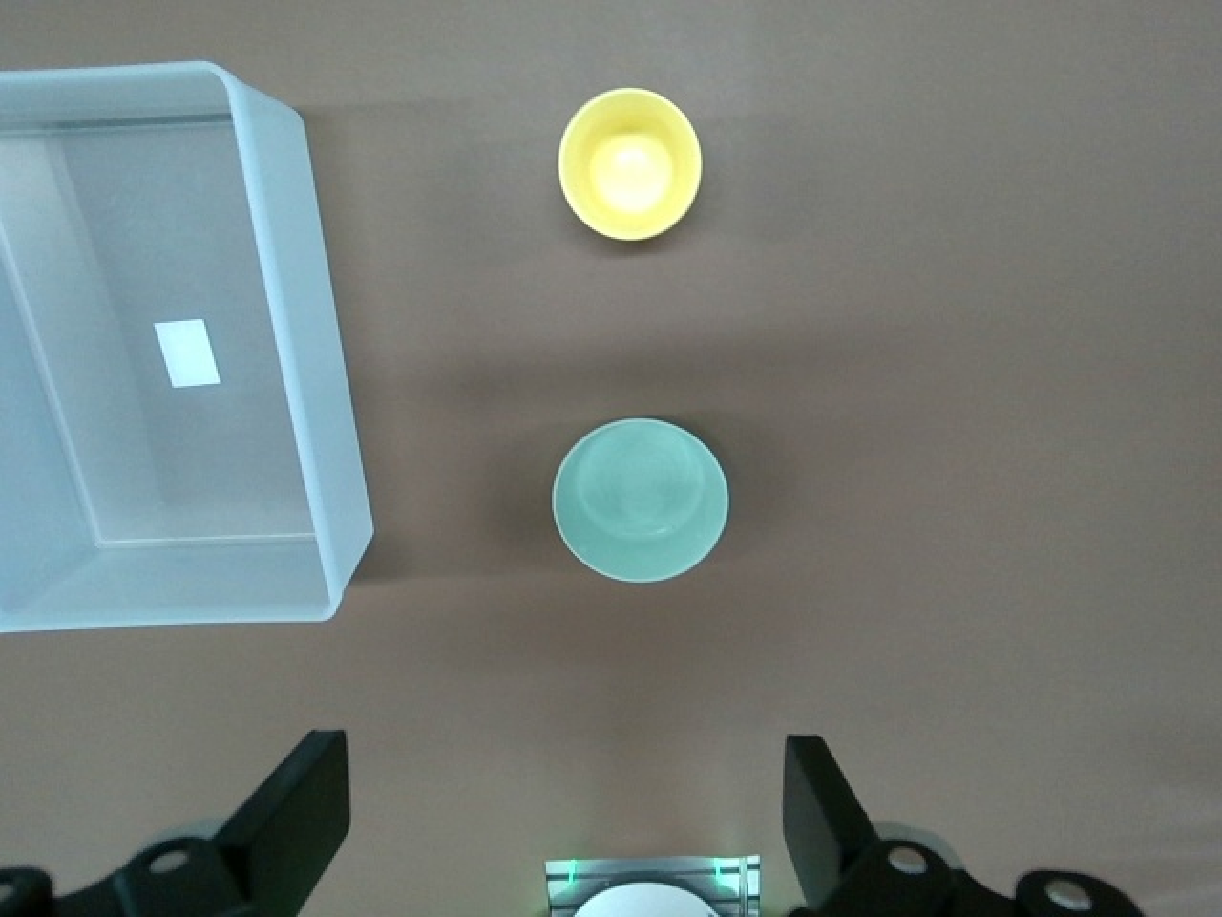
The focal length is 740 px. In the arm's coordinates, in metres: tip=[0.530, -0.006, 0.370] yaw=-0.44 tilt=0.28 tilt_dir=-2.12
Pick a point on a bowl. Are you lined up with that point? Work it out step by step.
Bowl: at (638, 495)
Where the gripper would land: (617, 359)
Gap right in the image ≈ 0.013 m
Gap up in the image ≈ -0.103 m
Image right, in the arm's axes = (cos(yaw), sin(yaw)) = (cos(-0.44), sin(-0.44)) = (0.905, -0.426)
Image up, in the arm's axes = (-sin(yaw), cos(yaw)) = (0.426, 0.905)
Move = gap right × image right + gap up × image up = 0.013 × (0.905, -0.426) + (-0.103) × (0.426, 0.905) = (-0.032, -0.099) m
Target = tip + move = (0.530, -0.006) + (-0.032, -0.099) = (0.498, -0.105) m
Length of the move = √((-0.032)² + (-0.099)²) = 0.104 m
Lined up (within 0.02 m)? 0.104 ≥ 0.02, so no
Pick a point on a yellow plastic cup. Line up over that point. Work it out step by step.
Yellow plastic cup: at (631, 163)
Where the gripper would land: (617, 359)
Gap right in the image ≈ 0.011 m
Gap up in the image ≈ 0.127 m
Image right, in the arm's axes = (cos(yaw), sin(yaw)) = (cos(-0.44), sin(-0.44)) = (0.905, -0.426)
Image up, in the arm's axes = (-sin(yaw), cos(yaw)) = (0.426, 0.905)
Move = gap right × image right + gap up × image up = 0.011 × (0.905, -0.426) + 0.127 × (0.426, 0.905) = (0.064, 0.110) m
Target = tip + move = (0.530, -0.006) + (0.064, 0.110) = (0.594, 0.104) m
Length of the move = √(0.064² + 0.110²) = 0.127 m
Lined up to begin with (within 0.02 m)? 0.127 ≥ 0.02, so no
